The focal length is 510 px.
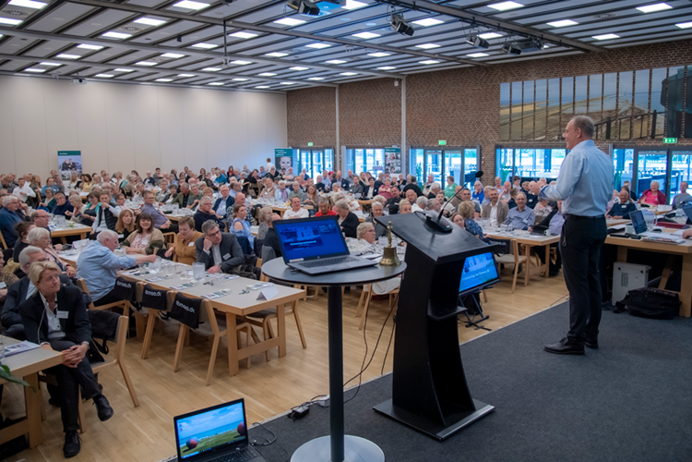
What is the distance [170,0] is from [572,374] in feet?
29.7

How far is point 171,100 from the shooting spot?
70.4ft

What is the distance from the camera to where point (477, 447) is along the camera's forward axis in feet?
10.7

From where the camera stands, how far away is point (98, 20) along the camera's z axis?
35.2ft

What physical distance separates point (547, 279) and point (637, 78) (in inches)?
338

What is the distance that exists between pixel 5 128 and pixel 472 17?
53.4 ft

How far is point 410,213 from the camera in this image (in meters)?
3.51

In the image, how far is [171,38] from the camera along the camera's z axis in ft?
41.0

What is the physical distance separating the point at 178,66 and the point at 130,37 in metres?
4.35

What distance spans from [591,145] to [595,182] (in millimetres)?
345

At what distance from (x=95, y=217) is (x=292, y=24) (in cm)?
573

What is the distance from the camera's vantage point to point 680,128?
12.9 m

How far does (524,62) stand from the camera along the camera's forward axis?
15812 mm

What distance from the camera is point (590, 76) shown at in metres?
14.5

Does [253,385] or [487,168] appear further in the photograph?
[487,168]

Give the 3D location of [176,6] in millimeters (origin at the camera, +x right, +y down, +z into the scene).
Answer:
(-3259, -4307, 9820)

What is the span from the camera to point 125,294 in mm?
5289

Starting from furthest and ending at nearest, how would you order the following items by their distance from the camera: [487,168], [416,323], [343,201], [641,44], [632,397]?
[487,168], [641,44], [343,201], [632,397], [416,323]

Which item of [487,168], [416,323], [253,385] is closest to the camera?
[416,323]

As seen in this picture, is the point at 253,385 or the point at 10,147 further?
the point at 10,147

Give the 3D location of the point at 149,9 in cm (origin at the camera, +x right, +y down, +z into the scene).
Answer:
(-381, -427, 987)

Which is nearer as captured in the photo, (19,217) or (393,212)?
(19,217)

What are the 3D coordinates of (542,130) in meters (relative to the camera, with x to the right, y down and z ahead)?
(6.02, -3.06, 15.59)
